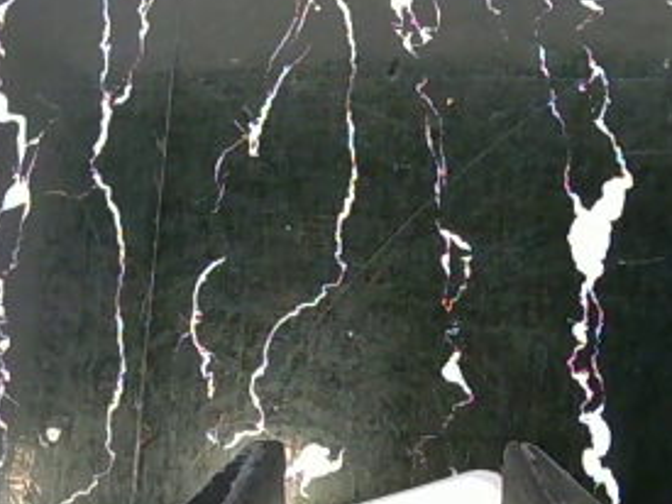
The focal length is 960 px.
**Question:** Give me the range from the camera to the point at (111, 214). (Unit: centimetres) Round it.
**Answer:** ~29 centimetres

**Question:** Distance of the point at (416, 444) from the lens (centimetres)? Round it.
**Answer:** ~26 centimetres

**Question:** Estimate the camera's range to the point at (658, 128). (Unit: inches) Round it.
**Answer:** ~10 inches

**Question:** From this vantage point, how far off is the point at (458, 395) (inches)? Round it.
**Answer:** ~10 inches

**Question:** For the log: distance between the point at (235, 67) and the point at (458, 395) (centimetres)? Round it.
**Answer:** ~12 centimetres

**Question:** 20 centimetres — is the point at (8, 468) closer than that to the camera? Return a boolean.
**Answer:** false

